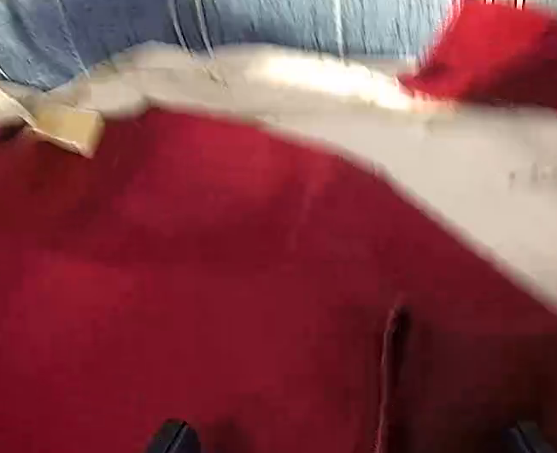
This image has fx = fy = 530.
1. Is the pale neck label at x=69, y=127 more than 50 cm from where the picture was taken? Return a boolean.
false
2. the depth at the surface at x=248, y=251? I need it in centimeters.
About 16.8 cm.
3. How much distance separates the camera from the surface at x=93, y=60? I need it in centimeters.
The camera is 31.5 cm from the surface at x=93, y=60.
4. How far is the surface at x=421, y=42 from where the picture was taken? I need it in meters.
Around 0.263 m.
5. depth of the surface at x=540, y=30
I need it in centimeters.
Looks like 20.8 cm.
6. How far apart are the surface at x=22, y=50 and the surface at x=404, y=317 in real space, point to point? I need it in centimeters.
I'd say 30.9 cm.
